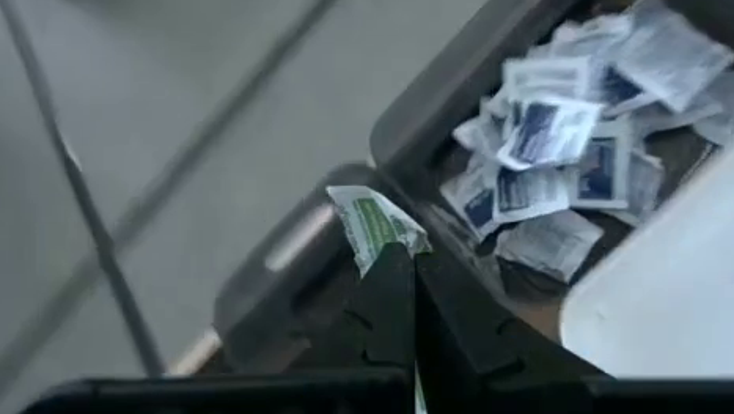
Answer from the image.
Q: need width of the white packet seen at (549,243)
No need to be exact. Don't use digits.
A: four centimetres
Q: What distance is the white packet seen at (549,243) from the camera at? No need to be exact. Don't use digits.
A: thirty centimetres
